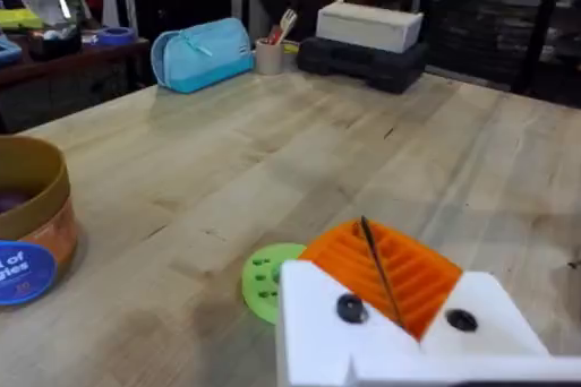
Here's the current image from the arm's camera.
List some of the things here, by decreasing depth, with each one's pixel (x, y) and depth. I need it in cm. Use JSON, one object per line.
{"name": "blue tape roll", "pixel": [114, 35], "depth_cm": 138.2}
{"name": "white box", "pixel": [394, 32], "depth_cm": 81.4}
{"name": "black plastic case", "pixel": [385, 70], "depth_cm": 80.4}
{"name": "light blue pencil case", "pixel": [198, 57], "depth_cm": 76.0}
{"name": "green plastic disc", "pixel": [261, 272], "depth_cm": 37.6}

